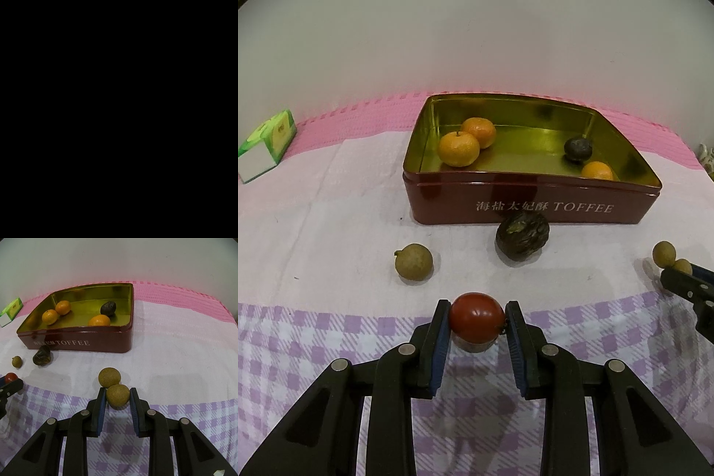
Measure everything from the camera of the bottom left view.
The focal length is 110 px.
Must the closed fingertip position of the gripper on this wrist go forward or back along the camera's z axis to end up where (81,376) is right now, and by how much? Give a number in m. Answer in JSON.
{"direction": "forward", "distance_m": 0.027}

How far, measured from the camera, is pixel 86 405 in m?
0.13

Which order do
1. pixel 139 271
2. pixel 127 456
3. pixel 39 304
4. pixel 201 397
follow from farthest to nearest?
1. pixel 139 271
2. pixel 39 304
3. pixel 201 397
4. pixel 127 456

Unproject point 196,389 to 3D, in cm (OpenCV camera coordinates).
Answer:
(11.6, 4.6, 13.3)

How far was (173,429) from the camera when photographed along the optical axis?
61mm

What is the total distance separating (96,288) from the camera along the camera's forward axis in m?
0.25

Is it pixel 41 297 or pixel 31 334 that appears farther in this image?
pixel 41 297

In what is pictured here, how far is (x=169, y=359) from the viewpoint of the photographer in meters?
0.16

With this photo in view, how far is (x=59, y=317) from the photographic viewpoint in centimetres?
24.8

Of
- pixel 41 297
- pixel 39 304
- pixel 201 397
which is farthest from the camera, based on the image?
pixel 41 297

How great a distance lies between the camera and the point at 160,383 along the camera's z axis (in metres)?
0.14

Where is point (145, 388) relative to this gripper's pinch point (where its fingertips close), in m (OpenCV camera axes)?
(0.036, -0.001, 0.013)

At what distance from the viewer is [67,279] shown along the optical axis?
13.70 inches

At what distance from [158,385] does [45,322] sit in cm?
26.7

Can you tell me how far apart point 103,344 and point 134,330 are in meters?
0.07

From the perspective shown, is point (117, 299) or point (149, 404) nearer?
point (149, 404)

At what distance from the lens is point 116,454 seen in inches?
3.68

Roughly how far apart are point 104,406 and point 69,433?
52mm

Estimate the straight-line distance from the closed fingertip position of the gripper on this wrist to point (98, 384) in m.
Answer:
0.03

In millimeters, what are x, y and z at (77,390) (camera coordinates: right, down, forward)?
(-56, 46, 142)

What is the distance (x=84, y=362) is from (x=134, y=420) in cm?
11.8

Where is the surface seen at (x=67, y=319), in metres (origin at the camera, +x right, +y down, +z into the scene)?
(-0.122, -0.091, 0.239)

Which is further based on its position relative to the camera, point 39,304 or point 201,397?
point 39,304

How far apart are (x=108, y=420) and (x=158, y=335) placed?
6.35 inches

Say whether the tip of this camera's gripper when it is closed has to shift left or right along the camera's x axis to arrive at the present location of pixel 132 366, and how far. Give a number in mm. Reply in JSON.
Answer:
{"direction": "right", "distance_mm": 20}

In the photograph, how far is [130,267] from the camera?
0.31 meters

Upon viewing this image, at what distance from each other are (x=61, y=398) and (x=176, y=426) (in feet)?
0.47
